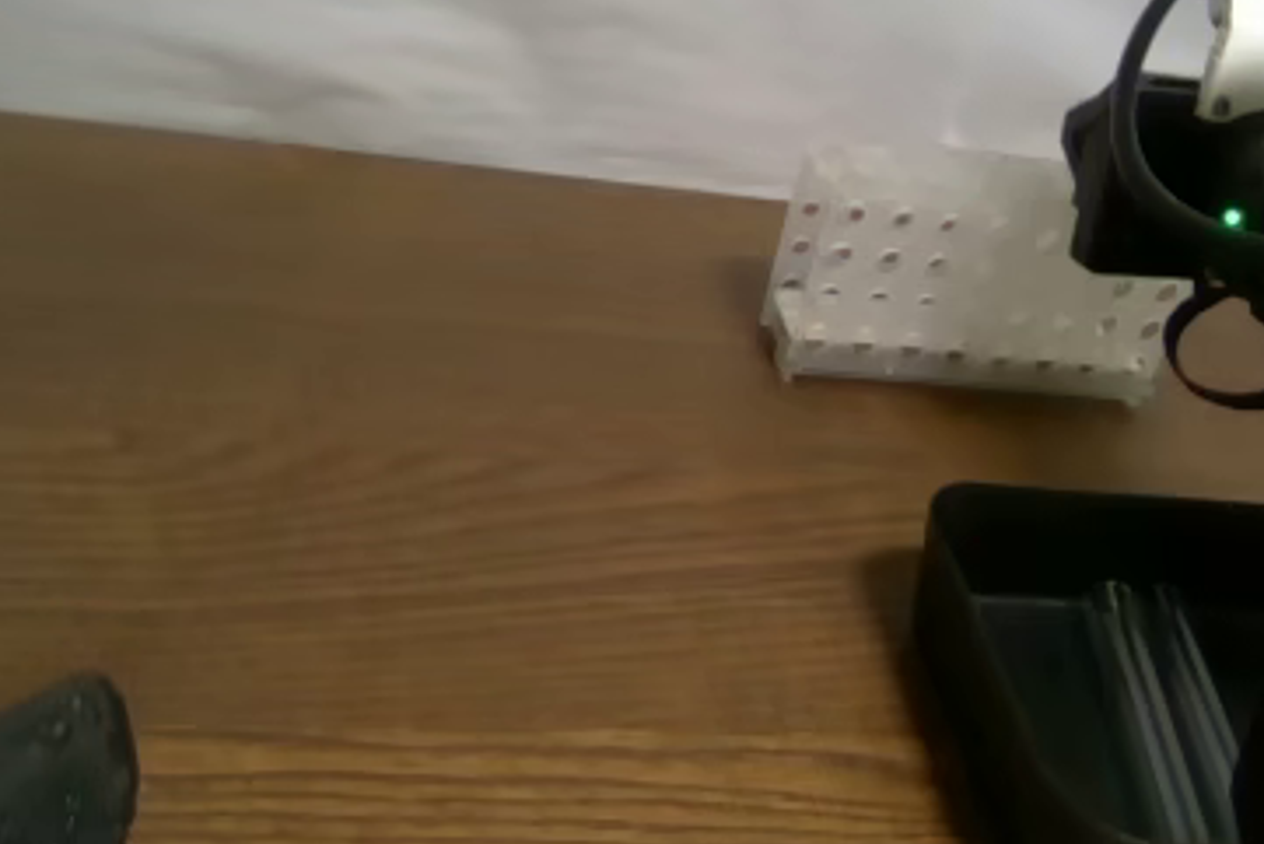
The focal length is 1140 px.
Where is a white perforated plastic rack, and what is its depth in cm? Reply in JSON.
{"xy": [929, 285], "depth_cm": 49.7}
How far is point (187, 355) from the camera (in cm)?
43.5
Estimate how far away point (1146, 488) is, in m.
0.478
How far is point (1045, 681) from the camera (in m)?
0.366
